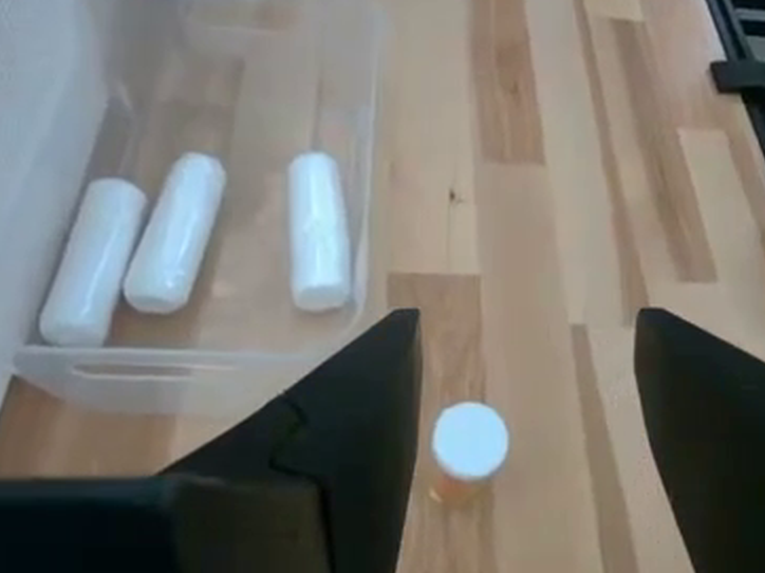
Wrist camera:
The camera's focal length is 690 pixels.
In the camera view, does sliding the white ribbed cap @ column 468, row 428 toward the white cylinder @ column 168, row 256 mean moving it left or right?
Left.
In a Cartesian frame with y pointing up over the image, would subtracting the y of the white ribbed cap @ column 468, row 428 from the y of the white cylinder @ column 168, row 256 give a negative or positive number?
Positive.
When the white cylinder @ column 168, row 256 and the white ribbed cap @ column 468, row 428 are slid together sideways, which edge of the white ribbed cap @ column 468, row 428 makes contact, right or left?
Left.
